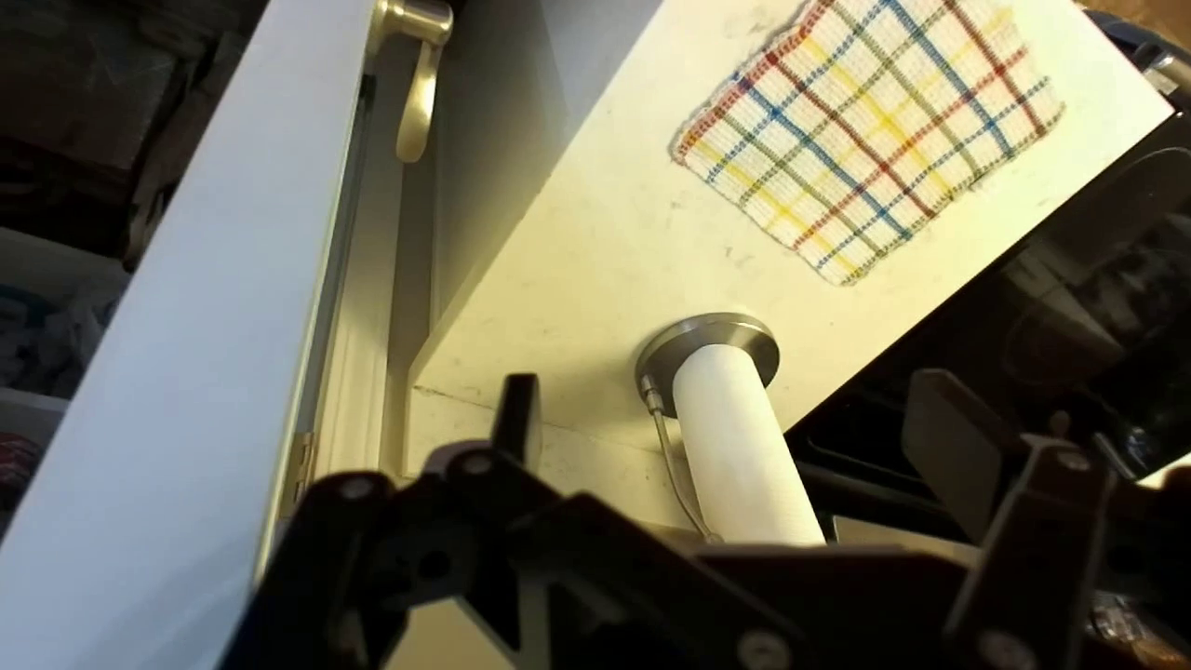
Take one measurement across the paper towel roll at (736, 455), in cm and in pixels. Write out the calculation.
Real size ≈ 10.4 cm
Endpoints: (691, 473), (783, 437)
Apparent size = sqrt((783 - 691)^2 + (473 - 437)^2) = 99 px
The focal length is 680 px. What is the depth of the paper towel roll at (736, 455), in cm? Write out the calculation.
Distance from the camera = focal length * real size / apparent size = 680 * 10.4 / 99 = 71.4 cm
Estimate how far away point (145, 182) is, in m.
0.981
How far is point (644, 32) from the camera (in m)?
0.518
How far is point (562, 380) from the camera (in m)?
0.789
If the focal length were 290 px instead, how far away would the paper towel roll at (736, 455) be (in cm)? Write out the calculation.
Distance from the camera = focal length * real size / apparent size = 290 * 10.4 / 99 = 30.5 cm
